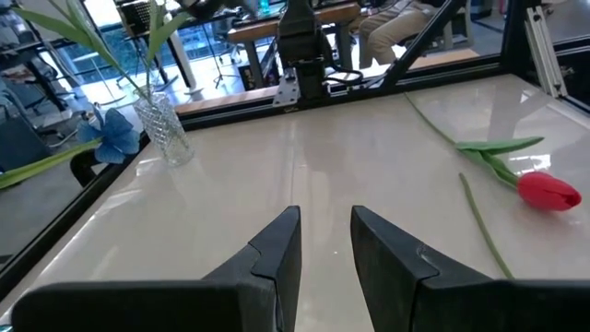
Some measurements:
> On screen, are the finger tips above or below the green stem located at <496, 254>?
In the image, the finger tips are above the green stem located at <496, 254>.
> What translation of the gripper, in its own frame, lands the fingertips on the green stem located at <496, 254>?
Shift 6.2 inches right, 3.9 inches down and 4.6 inches forward.
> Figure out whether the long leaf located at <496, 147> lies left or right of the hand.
The answer is right.
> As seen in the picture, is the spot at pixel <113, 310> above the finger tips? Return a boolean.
False.
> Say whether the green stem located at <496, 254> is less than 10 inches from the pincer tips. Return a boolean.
True
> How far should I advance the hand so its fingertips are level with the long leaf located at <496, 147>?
8.6 inches from the fingertips.
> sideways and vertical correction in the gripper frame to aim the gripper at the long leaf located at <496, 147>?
In the gripper's own frame, pointing the fingers straight at the long leaf located at <496, 147> calls for a shift of 8.1 inches right and 1.3 inches down.
